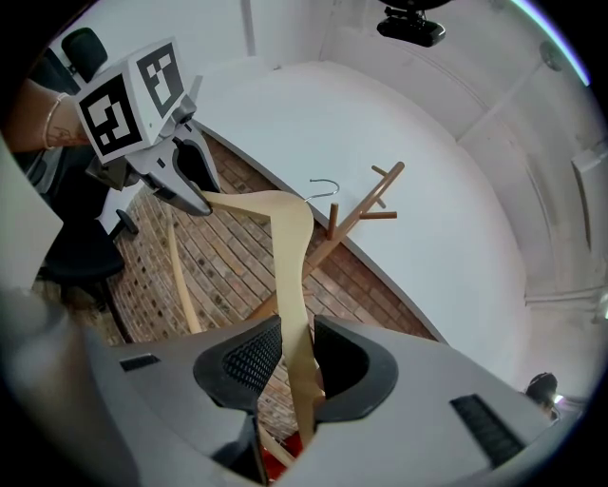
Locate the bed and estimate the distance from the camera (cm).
Not in this picture

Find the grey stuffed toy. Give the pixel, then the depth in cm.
Not in the image

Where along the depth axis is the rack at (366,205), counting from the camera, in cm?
37.0 cm

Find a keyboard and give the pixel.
Not found

